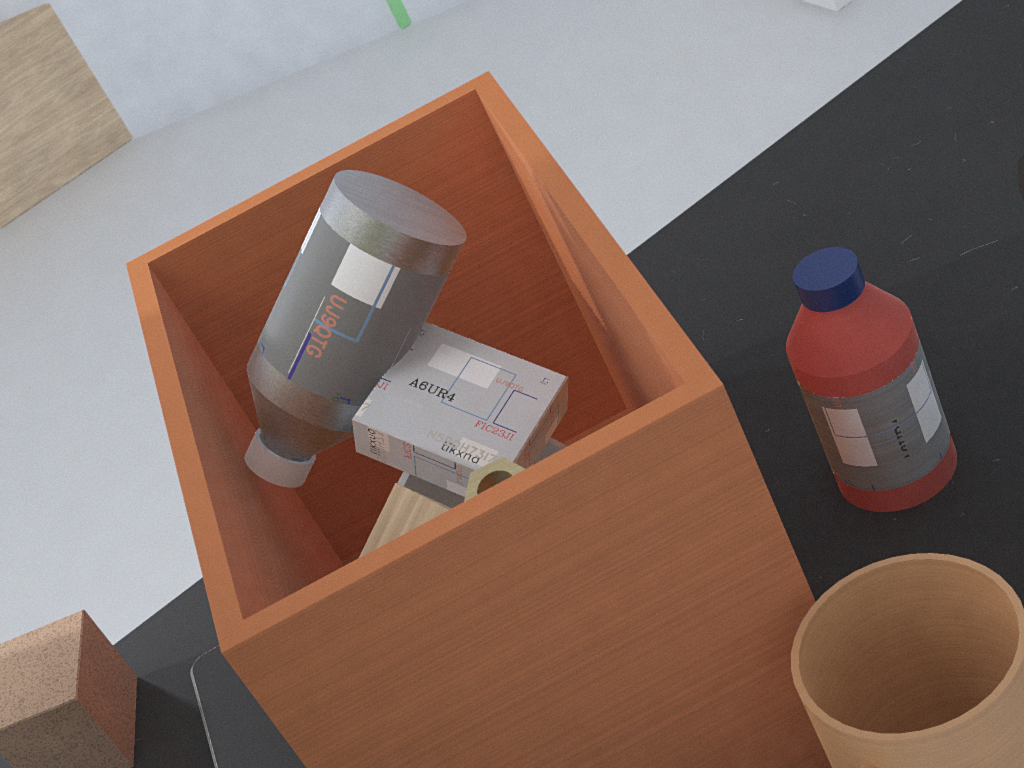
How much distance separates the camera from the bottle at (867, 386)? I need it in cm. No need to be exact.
Roughly 82 centimetres
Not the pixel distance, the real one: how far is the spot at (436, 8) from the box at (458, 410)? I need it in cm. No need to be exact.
Roughly 280 centimetres
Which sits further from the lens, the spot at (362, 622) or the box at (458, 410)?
The box at (458, 410)
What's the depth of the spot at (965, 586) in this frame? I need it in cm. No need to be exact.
Roughly 69 centimetres
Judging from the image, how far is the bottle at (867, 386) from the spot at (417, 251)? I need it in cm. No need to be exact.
Roughly 22 centimetres
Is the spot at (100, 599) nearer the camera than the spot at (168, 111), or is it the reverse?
The spot at (100, 599)
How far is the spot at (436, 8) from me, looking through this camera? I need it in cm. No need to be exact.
Roughly 347 centimetres
